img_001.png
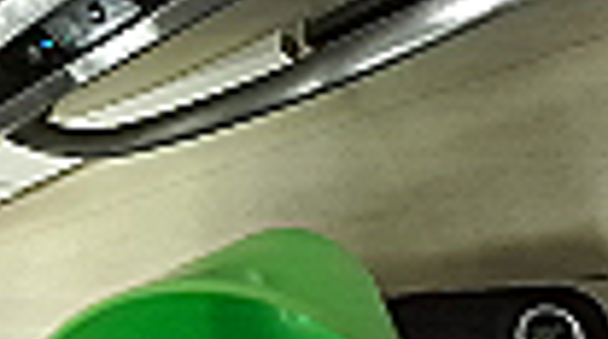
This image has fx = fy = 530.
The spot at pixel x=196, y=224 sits 119.1 cm from the camera.
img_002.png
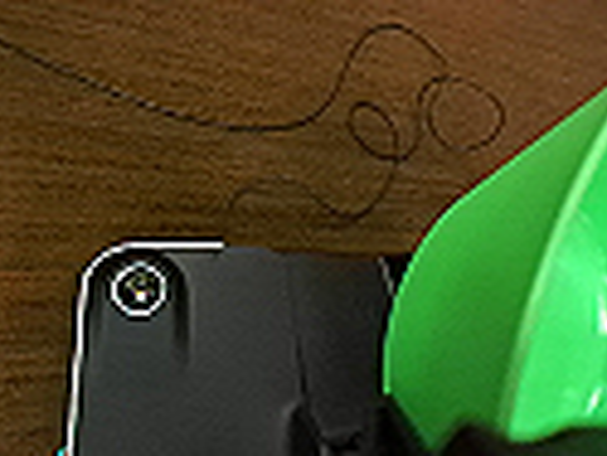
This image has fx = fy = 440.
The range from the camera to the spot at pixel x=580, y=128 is 10.7 cm.
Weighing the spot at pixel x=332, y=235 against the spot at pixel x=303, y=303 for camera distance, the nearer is the spot at pixel x=303, y=303.
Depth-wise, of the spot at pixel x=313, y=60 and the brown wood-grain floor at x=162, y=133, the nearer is the brown wood-grain floor at x=162, y=133.
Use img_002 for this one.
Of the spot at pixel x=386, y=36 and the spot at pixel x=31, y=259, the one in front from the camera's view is the spot at pixel x=31, y=259.
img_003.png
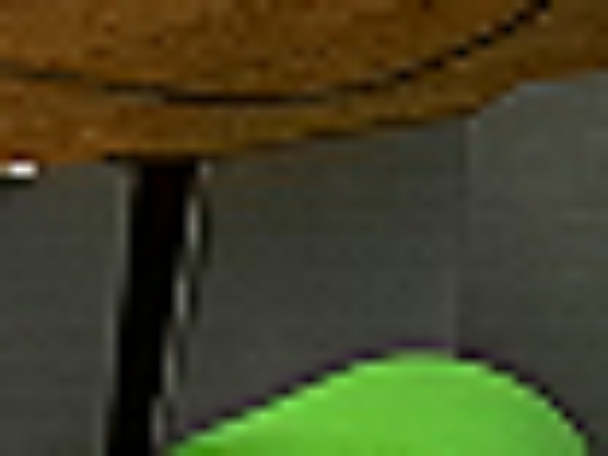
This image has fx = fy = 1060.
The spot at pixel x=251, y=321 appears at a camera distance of 57.5 cm.
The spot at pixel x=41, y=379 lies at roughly 58.9 cm from the camera.
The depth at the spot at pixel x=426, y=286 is 53.1 cm.
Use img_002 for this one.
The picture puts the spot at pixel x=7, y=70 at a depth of 77.0 cm.
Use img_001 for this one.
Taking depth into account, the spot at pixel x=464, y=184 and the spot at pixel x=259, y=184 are 43.9 cm apart.
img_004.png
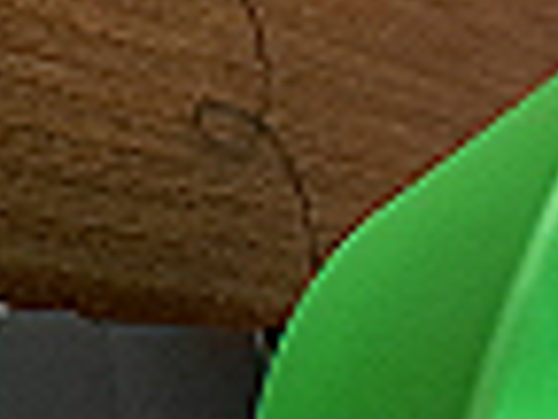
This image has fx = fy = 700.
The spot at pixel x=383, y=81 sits 133.3 cm from the camera.
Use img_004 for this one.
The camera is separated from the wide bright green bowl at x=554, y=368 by 19.0 cm.
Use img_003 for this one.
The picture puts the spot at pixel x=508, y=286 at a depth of 47.8 cm.
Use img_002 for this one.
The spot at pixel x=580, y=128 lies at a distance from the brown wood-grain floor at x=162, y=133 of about 82.4 cm.
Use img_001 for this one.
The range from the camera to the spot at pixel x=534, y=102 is 84.1 cm.
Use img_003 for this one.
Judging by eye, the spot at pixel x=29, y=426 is 58.6 cm from the camera.
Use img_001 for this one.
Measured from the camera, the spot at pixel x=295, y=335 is 18.2 cm away.
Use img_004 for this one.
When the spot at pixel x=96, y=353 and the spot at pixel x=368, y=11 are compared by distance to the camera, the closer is the spot at pixel x=96, y=353.
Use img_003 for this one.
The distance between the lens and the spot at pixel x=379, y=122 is 80.5 cm.
